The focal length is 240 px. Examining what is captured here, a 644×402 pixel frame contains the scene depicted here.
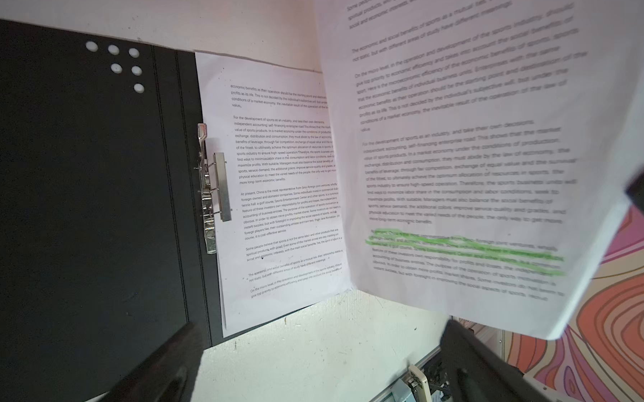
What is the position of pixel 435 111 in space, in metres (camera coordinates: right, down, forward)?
(0.081, -0.060, 0.175)

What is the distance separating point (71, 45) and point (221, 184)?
0.526 ft

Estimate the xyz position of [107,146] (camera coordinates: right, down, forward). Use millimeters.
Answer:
(-197, -47, 218)

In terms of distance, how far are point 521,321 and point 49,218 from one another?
1.267 feet

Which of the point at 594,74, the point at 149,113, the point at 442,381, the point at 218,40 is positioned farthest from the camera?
the point at 442,381

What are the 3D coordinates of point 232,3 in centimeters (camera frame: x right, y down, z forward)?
(-10.1, -20.8, 26.9)

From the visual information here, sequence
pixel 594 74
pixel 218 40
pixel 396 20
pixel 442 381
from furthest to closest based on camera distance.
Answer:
pixel 442 381 > pixel 218 40 > pixel 396 20 > pixel 594 74

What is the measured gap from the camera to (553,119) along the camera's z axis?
5.70 inches

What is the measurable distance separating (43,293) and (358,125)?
0.985 feet

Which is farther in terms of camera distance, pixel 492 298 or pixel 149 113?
pixel 149 113

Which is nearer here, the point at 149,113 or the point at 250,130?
the point at 149,113

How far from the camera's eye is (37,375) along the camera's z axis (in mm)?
201

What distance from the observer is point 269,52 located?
296 mm

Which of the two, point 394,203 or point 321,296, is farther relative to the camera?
point 321,296

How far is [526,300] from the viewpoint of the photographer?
0.176 meters

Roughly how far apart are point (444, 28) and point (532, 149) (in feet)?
0.303

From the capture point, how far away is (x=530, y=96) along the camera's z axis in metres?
0.147

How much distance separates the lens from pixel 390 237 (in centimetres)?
21.8

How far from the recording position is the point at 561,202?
15.2 cm

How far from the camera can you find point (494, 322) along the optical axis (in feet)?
0.625

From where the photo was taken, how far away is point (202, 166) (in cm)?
25.8

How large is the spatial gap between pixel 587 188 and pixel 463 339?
13.5 cm

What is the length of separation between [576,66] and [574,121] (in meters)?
0.028
